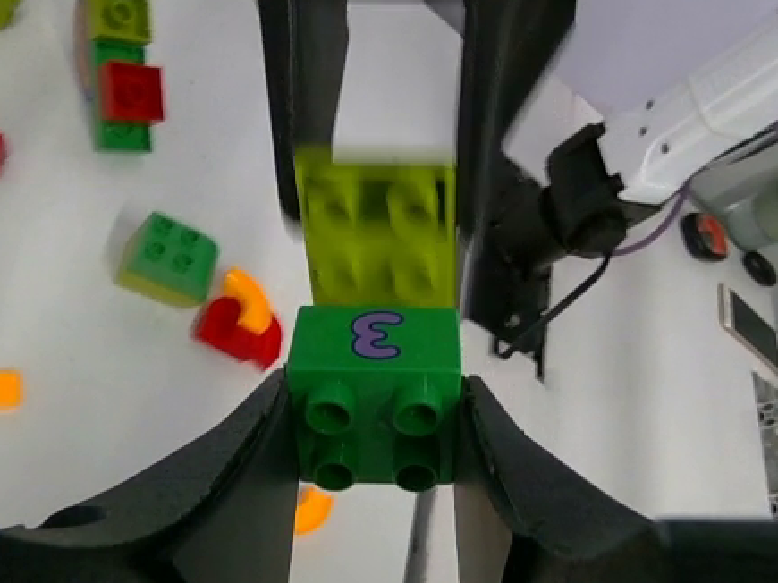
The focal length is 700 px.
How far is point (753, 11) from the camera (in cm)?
73.4
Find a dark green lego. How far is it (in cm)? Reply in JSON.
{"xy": [371, 371], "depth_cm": 12.5}
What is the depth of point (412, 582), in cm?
45.4
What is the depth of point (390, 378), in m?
0.126
